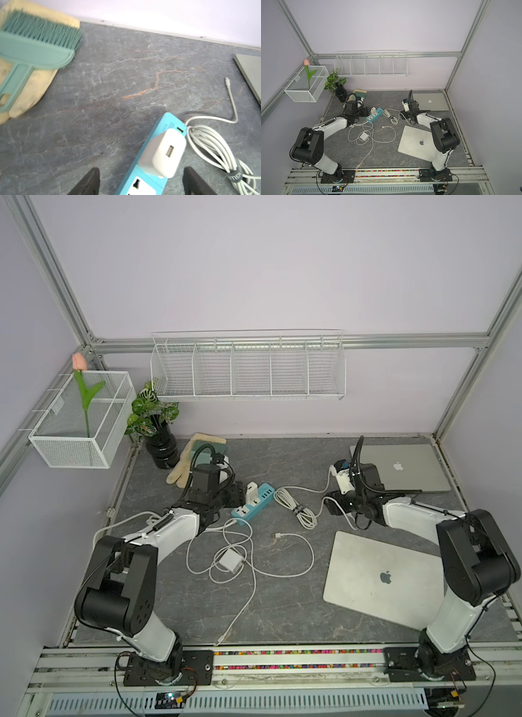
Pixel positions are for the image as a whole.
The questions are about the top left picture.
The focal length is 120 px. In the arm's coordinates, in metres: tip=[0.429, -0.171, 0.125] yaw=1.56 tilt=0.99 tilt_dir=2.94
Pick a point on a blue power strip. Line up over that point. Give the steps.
Blue power strip: pixel (133, 186)
Going straight down, the gripper lands at: (119, 174)
Offset right in the picture ≈ 0.016 m
Offset up in the picture ≈ -0.013 m
Picture right, in the arm's axes = (cos(yaw), sin(yaw)) = (cos(1.56), sin(1.56)) = (0.011, 1.000)
Picture up, in the arm's axes = (-sin(yaw), cos(yaw)) = (-1.000, 0.011)
Move = offset right × picture right + offset up × picture up = 0.016 × (0.011, 1.000) + (-0.013) × (-1.000, 0.011) = (0.013, 0.016) m
Target = tip + move = (0.429, -0.171) + (0.013, 0.016) = (0.442, -0.155) m
Distance to move = √(0.013² + 0.016²) = 0.021 m
Lined up already (within 0.02 m)? 0.021 ≥ 0.02, so no
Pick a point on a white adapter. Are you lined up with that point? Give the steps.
White adapter: pixel (163, 154)
Going straight down, the gripper lands at: (119, 174)
Offset right in the picture ≈ 0.033 m
Offset up in the picture ≈ 0.017 m
Picture right, in the arm's axes = (cos(yaw), sin(yaw)) = (cos(1.56), sin(1.56)) = (0.011, 1.000)
Picture up, in the arm's axes = (-sin(yaw), cos(yaw)) = (-1.000, 0.011)
Move = offset right × picture right + offset up × picture up = 0.033 × (0.011, 1.000) + 0.017 × (-1.000, 0.011) = (-0.017, 0.033) m
Target = tip + move = (0.429, -0.171) + (-0.017, 0.033) = (0.412, -0.138) m
Distance to move = √((-0.017)² + 0.033²) = 0.037 m
Lined up (within 0.02 m)? 0.037 ≥ 0.02, so no
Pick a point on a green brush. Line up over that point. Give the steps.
Green brush: pixel (33, 47)
Going straight down, the gripper lands at: (119, 174)
Offset right in the picture ≈ -0.165 m
Offset up in the picture ≈ 0.184 m
Picture right, in the arm's axes = (cos(yaw), sin(yaw)) = (cos(1.56), sin(1.56)) = (0.011, 1.000)
Picture up, in the arm's axes = (-sin(yaw), cos(yaw)) = (-1.000, 0.011)
Move = offset right × picture right + offset up × picture up = -0.165 × (0.011, 1.000) + 0.184 × (-1.000, 0.011) = (-0.186, -0.163) m
Target = tip + move = (0.429, -0.171) + (-0.186, -0.163) = (0.243, -0.334) m
Distance to move = √((-0.186)² + (-0.163)²) = 0.247 m
Lined up already (within 0.02 m)? 0.247 ≥ 0.02, so no
